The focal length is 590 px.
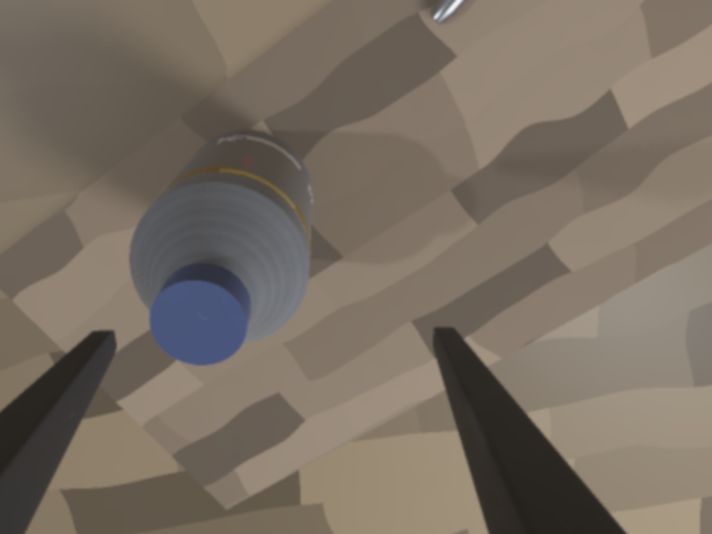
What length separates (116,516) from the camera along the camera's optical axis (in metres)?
0.39

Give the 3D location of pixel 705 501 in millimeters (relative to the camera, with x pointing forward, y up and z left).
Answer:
(408, -156, -232)

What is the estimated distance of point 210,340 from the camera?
181 mm

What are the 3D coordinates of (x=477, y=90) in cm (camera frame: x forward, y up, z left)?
(28.8, 8.5, -5.8)

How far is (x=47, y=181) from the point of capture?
0.968 ft

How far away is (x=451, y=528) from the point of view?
0.41 meters

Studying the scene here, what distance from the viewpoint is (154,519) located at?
39.2cm

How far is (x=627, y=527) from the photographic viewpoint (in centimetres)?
41.5

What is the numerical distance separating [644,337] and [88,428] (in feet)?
1.11

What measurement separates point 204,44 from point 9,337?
0.20 meters

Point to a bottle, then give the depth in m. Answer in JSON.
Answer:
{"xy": [225, 248], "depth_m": 0.192}

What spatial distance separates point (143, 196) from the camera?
300 millimetres

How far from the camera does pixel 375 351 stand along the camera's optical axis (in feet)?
1.13
